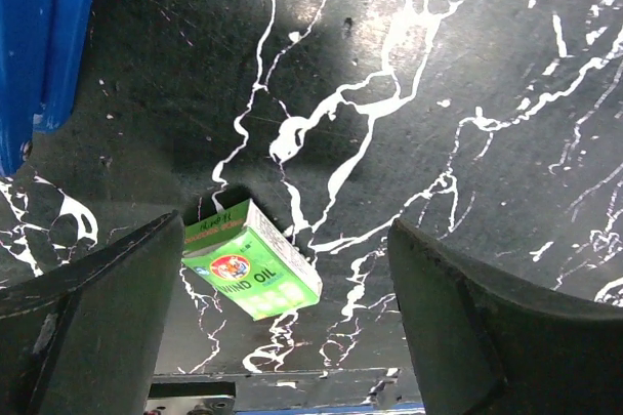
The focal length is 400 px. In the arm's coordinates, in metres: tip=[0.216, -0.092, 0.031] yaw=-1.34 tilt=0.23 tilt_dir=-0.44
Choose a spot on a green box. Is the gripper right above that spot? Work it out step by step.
Green box: pixel (237, 250)
Going straight down, the gripper lands at: (277, 193)
Offset right in the picture ≈ -0.017 m
Offset up in the picture ≈ -0.007 m
Picture right, in the arm's axes = (cos(yaw), sin(yaw)) = (cos(-1.34), sin(-1.34)) = (0.229, -0.973)
Picture up, in the arm's axes = (-sin(yaw), cos(yaw)) = (0.973, 0.229)
Move = offset right × picture right + offset up × picture up = -0.017 × (0.229, -0.973) + (-0.007) × (0.973, 0.229) = (-0.011, 0.015) m
Target = tip + move = (0.216, -0.092) + (-0.011, 0.015) = (0.205, -0.077) m
Length of the move = √((-0.011)² + 0.015²) = 0.019 m
Lined up (within 0.02 m)? 0.019 < 0.02, so yes
